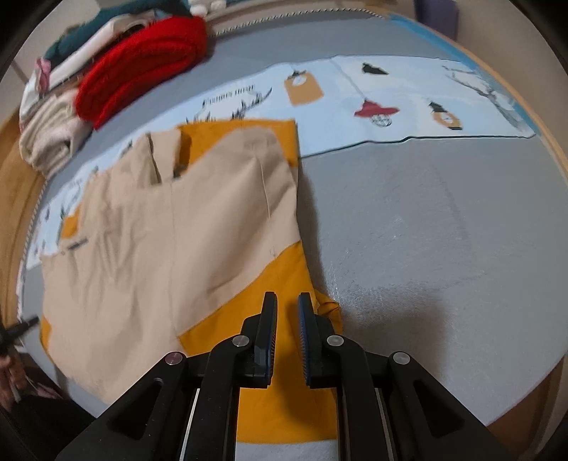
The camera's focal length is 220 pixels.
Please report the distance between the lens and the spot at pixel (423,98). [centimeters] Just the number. 28.7
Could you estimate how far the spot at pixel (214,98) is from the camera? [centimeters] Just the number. 39.7
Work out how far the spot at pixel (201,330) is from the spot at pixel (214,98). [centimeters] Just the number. 47.0
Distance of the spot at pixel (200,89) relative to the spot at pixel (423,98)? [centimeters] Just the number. 51.7
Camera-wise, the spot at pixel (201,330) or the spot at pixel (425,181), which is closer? spot at pixel (201,330)
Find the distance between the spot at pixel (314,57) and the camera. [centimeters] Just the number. 39.8
